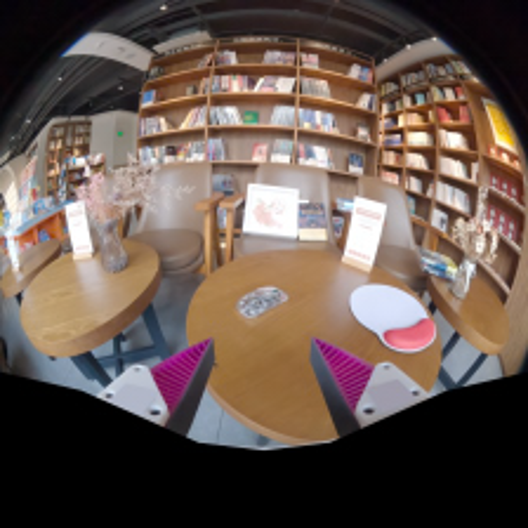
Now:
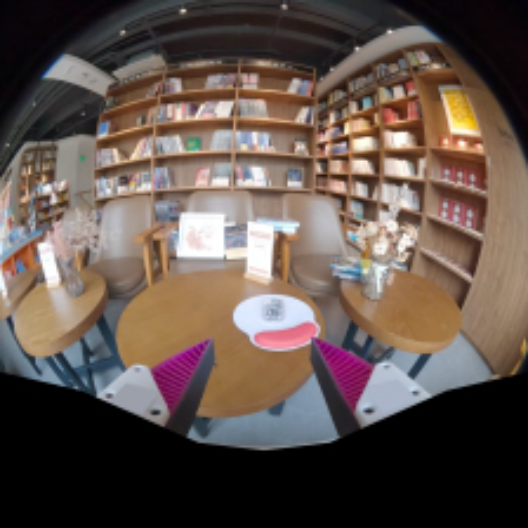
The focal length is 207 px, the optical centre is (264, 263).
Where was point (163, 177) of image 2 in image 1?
[217, 149]
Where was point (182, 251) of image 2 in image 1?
[249, 225]
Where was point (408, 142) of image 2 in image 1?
[462, 144]
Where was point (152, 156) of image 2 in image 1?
[205, 126]
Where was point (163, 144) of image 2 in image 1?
[218, 115]
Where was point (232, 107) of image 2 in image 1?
[293, 83]
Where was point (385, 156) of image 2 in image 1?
[440, 154]
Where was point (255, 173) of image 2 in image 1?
[318, 153]
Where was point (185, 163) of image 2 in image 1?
[240, 137]
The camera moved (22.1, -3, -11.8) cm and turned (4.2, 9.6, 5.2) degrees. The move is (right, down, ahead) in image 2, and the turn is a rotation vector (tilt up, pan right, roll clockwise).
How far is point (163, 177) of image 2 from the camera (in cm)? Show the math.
Same point in image 1: (217, 149)
Lens distortion: too large to triangulate
Depth ≈ 191.7 cm
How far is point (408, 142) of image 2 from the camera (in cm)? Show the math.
Same point in image 1: (462, 144)
Lens distortion: too large to triangulate
Depth ≈ 160.7 cm
